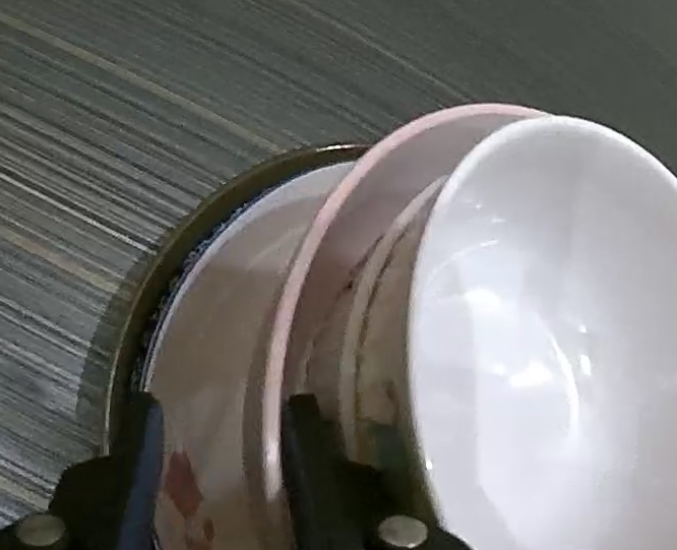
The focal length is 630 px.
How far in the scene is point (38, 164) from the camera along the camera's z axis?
194mm

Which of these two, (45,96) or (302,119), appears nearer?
(45,96)

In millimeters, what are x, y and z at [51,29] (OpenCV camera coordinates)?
(-107, -94, 208)

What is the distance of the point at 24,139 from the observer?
19.4 cm

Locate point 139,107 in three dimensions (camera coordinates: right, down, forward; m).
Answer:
(-0.071, -0.061, 0.215)

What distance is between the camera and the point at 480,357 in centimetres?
15.5

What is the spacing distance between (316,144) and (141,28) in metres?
0.083

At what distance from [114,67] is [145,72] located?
1.2 cm

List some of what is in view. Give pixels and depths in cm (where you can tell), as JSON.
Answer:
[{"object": "white bowl", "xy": [587, 357], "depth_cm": 15.7}, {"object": "pink plate", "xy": [393, 174]}]

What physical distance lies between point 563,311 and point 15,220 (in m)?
0.169

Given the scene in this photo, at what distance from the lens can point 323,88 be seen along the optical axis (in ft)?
0.815

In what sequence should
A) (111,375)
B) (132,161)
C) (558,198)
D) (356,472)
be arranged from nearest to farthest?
(356,472) → (558,198) → (111,375) → (132,161)

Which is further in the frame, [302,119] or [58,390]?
[302,119]

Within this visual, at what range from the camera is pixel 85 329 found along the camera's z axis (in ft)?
0.614

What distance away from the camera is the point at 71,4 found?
0.214m

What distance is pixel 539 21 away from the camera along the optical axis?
1.060ft

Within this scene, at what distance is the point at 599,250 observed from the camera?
0.148 metres

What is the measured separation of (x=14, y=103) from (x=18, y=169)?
0.087 ft
